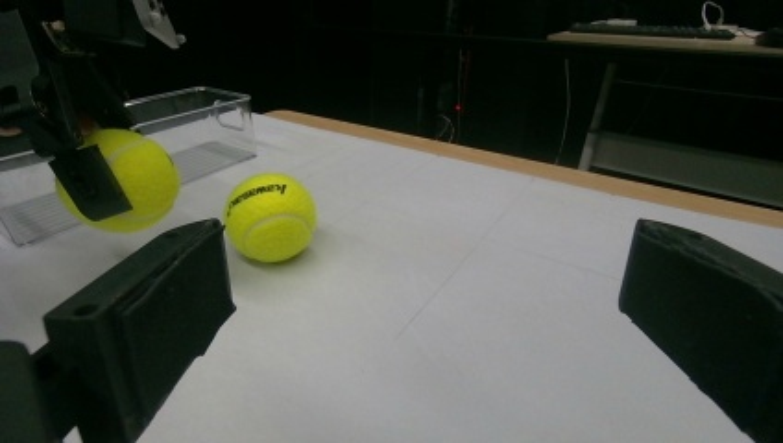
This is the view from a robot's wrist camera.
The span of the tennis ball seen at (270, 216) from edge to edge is 6.3 centimeters.
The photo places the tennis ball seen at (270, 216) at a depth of 26.8 centimeters.
